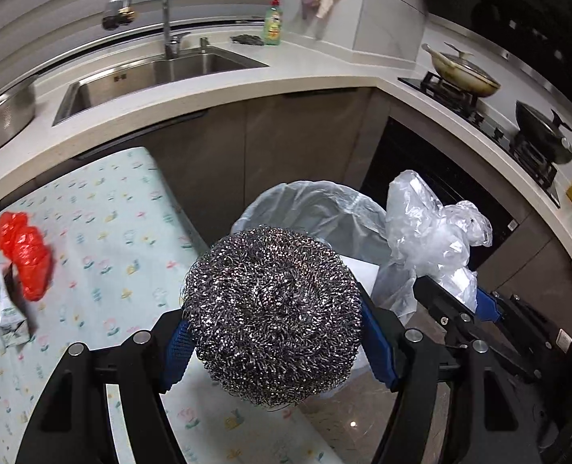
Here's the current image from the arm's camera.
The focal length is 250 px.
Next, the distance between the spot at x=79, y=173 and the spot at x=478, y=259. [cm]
approx 113.1 cm
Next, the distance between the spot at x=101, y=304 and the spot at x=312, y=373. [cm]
approx 24.9 cm
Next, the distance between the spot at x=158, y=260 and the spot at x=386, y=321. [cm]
approx 24.8 cm
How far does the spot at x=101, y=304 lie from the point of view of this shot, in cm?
Somewhere near 20.8 cm.
